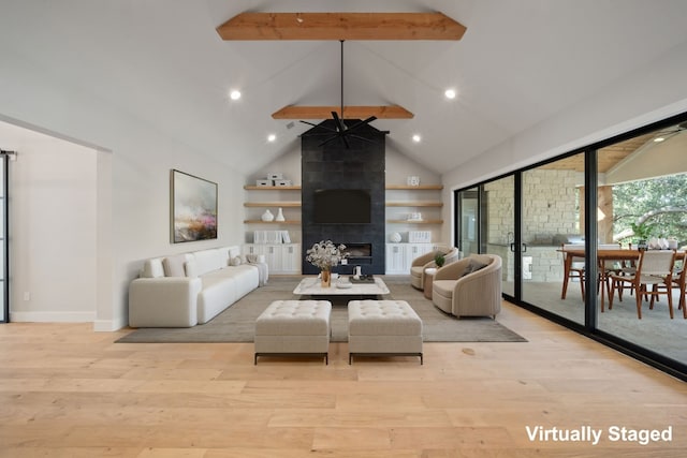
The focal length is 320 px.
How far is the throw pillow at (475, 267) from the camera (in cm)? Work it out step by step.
Endpoints: (461, 276), (487, 265)
Actual size ≈ 39.8 cm
Size in pixels = √((487 − 461)² + (276 − 265)²) = 28 px
Depth = focal length × actual size / size in pixels = 320 × 39.8 / 28 = 454.9 cm
